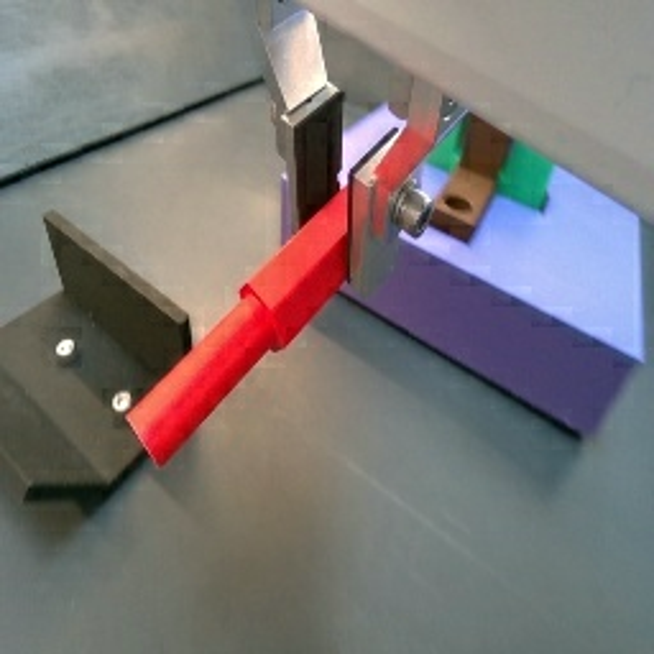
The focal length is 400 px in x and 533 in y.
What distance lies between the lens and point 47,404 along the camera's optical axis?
0.688 ft

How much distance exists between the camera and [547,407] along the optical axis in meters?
0.241

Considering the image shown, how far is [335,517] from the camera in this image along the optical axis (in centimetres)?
19.6

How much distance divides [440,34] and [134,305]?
0.191 metres

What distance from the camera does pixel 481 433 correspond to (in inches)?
9.31

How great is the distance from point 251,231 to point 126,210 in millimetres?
109

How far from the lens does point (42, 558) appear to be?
6.76 inches

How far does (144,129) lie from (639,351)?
470 mm

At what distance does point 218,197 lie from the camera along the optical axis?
1.215 ft

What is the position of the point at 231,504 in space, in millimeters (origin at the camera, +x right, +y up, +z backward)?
(-43, -66, -195)

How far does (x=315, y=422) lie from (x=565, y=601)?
0.136 m

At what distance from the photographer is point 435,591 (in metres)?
0.180

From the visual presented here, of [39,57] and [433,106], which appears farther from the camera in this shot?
[39,57]

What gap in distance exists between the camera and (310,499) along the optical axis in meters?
0.200

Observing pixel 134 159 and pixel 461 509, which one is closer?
pixel 461 509

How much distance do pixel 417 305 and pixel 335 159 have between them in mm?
132

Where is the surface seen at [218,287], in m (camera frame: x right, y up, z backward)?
(-0.075, 0.022, -0.293)

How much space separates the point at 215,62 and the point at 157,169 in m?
0.197

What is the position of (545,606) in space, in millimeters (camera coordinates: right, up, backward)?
(103, -96, -180)

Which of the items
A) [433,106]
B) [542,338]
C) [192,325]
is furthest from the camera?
[192,325]

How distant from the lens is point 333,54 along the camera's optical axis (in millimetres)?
548

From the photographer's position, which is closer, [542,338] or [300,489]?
[300,489]

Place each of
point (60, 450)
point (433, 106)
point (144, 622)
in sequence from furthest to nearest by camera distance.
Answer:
1. point (60, 450)
2. point (144, 622)
3. point (433, 106)
